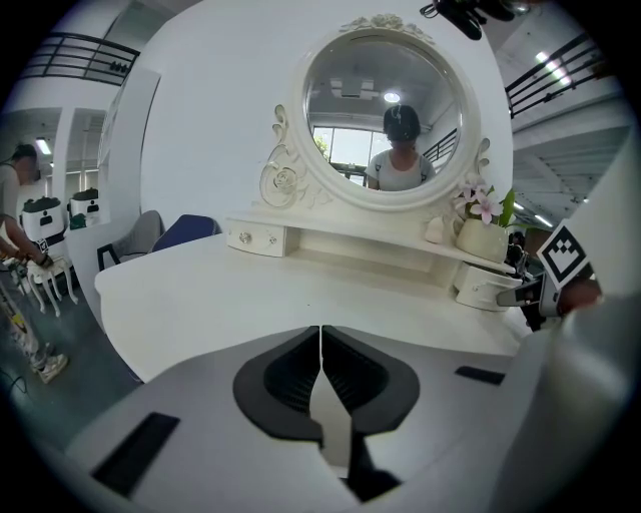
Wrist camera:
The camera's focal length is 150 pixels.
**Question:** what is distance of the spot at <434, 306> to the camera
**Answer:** around 8.8 in

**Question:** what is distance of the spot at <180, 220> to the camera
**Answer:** around 22.9 in

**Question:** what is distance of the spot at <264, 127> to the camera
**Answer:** around 14.4 in

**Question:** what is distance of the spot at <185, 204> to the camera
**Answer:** around 22.6 in

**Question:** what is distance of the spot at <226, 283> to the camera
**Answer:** around 9.0 in

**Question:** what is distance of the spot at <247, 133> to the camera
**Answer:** around 15.3 in

